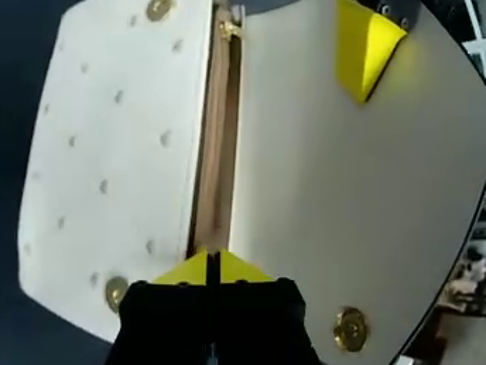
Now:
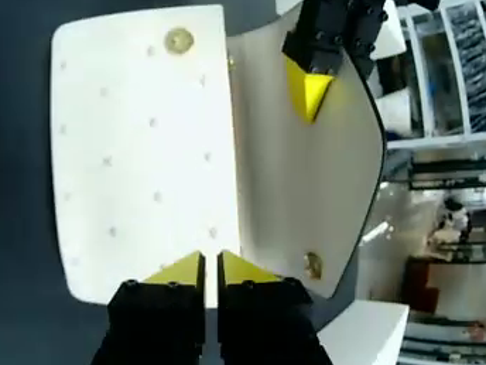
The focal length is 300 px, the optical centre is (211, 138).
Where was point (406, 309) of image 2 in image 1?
[411, 358]
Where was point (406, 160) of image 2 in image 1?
hidden
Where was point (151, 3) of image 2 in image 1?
hidden
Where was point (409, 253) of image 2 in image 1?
hidden
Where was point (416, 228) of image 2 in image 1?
hidden
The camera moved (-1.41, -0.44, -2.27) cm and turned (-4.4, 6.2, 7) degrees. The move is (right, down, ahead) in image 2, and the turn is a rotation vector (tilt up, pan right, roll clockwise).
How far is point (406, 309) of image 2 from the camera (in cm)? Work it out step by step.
In image 1: (411, 358)
Lens distortion: too large to triangulate
Depth by eye ≈ 49.6 cm
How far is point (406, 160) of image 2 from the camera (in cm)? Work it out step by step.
In image 1: hidden, so can't triangulate
Depth by eye ≈ 209.7 cm
